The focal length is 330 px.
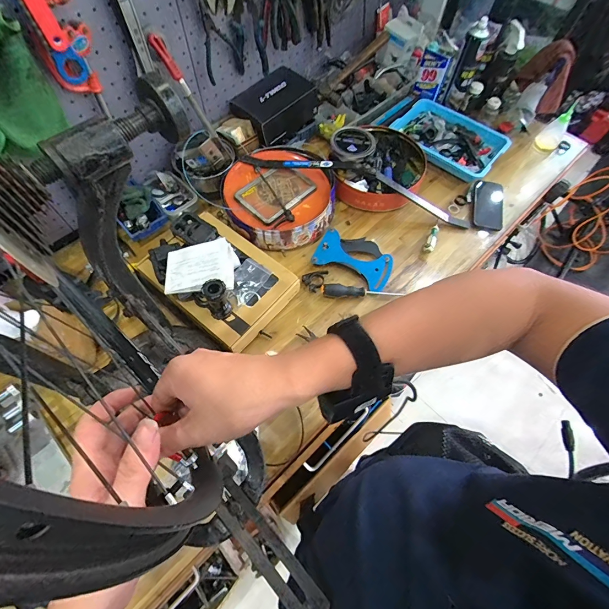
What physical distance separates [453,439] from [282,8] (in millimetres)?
996

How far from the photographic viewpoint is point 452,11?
3.638 ft

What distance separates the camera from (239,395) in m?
0.244

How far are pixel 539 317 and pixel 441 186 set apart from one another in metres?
0.831

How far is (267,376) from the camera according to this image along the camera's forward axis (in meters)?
0.246

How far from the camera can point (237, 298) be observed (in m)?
0.742

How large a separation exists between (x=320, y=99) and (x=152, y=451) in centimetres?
106.8

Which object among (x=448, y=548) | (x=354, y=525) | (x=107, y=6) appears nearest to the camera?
(x=448, y=548)

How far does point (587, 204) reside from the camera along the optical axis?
187.3 cm

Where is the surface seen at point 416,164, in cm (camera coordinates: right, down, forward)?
(33.4, -41.8, 99.5)

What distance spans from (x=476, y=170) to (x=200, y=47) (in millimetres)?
829

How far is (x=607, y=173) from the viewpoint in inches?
68.44

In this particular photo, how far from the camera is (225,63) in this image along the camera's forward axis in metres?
0.844

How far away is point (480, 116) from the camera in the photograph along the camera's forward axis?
1095 millimetres

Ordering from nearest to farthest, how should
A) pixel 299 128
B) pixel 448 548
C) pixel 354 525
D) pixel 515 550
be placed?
pixel 515 550 → pixel 448 548 → pixel 354 525 → pixel 299 128

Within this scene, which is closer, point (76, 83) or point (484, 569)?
point (484, 569)

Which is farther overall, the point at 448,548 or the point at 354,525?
the point at 354,525

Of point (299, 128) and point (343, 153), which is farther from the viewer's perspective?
point (299, 128)

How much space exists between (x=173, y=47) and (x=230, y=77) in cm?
17.3

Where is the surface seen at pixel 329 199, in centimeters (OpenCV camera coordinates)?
(6.3, -27.1, 85.4)

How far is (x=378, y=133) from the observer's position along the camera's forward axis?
3.295 feet

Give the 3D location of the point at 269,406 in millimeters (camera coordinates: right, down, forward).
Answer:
(-26, 75, 243)

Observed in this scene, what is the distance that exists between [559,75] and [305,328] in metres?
0.944
